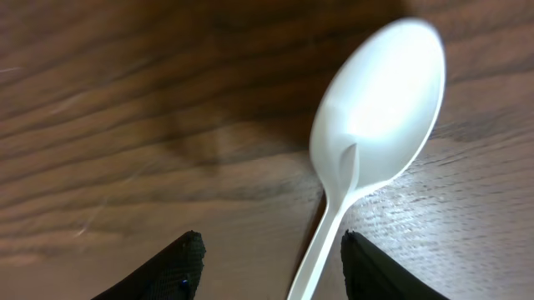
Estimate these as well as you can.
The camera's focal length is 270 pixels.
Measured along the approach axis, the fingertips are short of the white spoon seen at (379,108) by 1.9 cm.
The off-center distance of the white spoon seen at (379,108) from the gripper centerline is 3.9 cm right.
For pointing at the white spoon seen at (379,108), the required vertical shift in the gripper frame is up.
